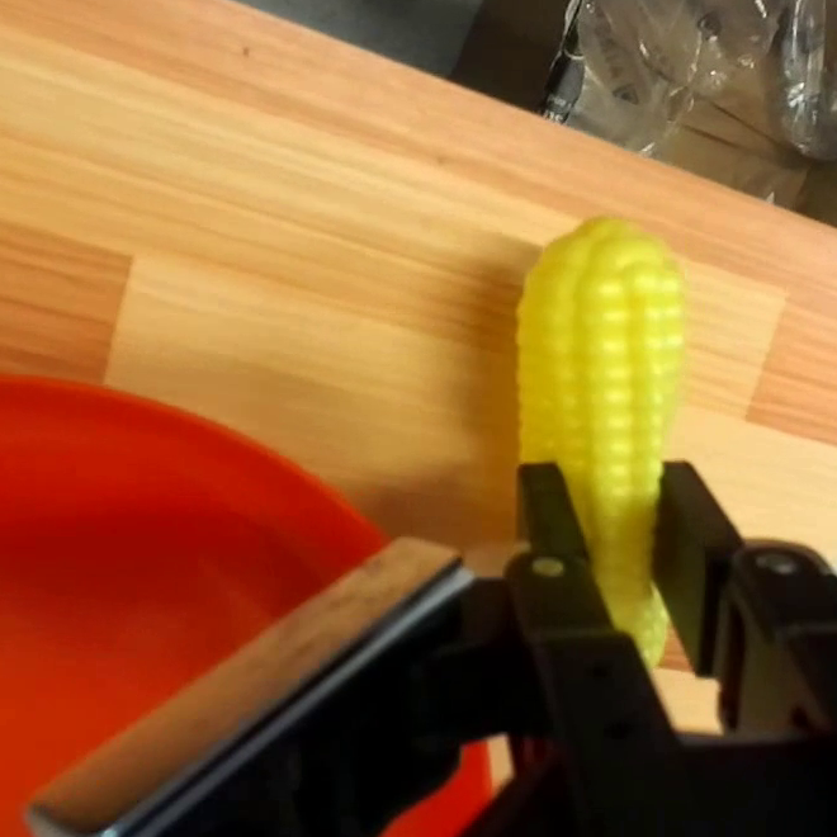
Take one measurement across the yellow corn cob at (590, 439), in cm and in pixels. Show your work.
True size: about 2.6 cm
Edge pixels: (520, 437), (662, 443)
Apparent size = sqrt((662 - 520)^2 + (443 - 437)^2) = 142 px
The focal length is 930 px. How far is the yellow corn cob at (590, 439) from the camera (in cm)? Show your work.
Distance = focal length * true size / apparent size = 930 * 2.6 / 142 = 17.0 cm
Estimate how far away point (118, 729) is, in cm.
17.4
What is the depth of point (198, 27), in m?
0.158
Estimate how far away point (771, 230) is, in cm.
20.1
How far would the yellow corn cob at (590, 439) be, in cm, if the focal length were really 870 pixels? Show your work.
Distance = focal length * true size / apparent size = 870 * 2.6 / 142 = 15.9 cm
